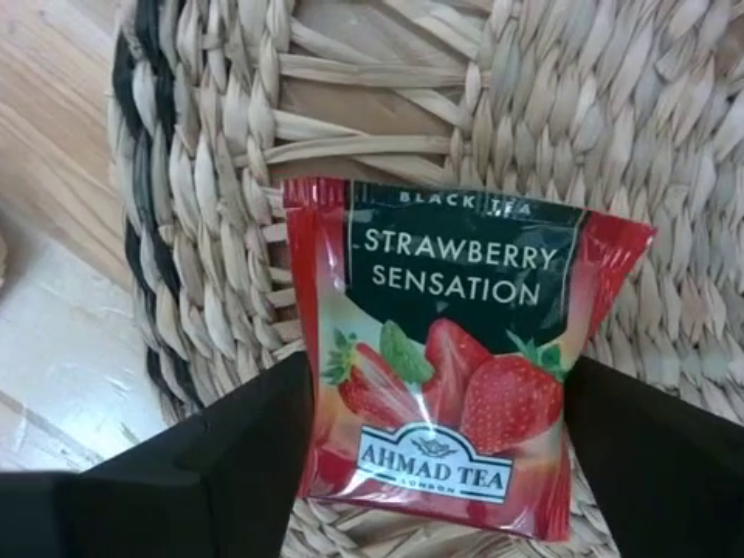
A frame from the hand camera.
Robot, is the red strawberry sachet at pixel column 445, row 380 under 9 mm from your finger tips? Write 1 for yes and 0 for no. 0
